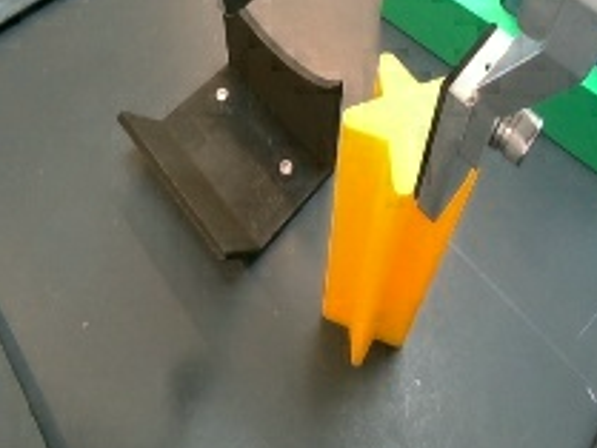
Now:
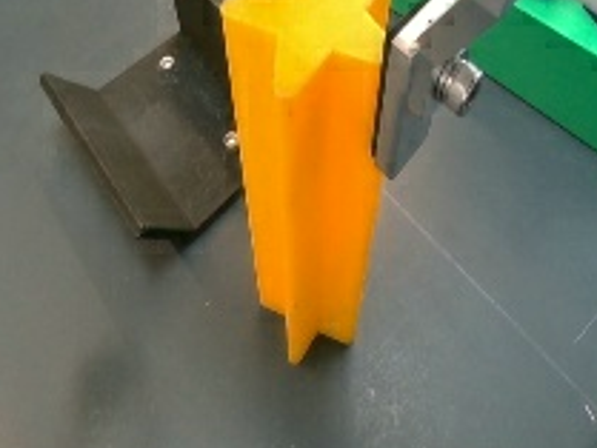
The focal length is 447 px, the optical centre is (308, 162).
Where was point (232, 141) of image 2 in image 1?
[288, 168]
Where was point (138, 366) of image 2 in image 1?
[222, 367]
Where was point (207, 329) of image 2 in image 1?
[277, 334]
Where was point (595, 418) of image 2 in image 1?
[595, 398]
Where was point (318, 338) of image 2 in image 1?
[374, 343]
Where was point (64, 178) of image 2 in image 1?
[138, 202]
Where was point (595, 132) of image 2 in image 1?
[594, 156]
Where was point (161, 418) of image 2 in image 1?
[246, 409]
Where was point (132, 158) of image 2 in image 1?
[202, 186]
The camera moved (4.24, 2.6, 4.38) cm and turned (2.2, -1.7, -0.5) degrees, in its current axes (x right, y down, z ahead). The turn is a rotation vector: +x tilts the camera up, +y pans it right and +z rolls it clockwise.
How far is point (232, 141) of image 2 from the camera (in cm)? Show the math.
Match in image 1: (288, 168)
Lens distortion: small
Corrected for the turn = (288, 168) rotated by (-2.2, 1.7, 0.5) degrees = (301, 185)
Shift in x = 301 - 232 = 69 px
Pixels from centre = 301 - 308 = -7 px
Depth = (focal length * move right - pixels from centre * move ahead) / shift = (447 * 4.24 - (-7) * 4.38) / 69 = (1895.28 - (-30.66)) / 69 = 1925.94 / 69 = 27.9 cm
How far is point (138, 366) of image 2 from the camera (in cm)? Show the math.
Match in image 1: (222, 367)
Lens distortion: small, but non-square pixels can throw off triangulation
Estimated depth ~ 23.1 cm
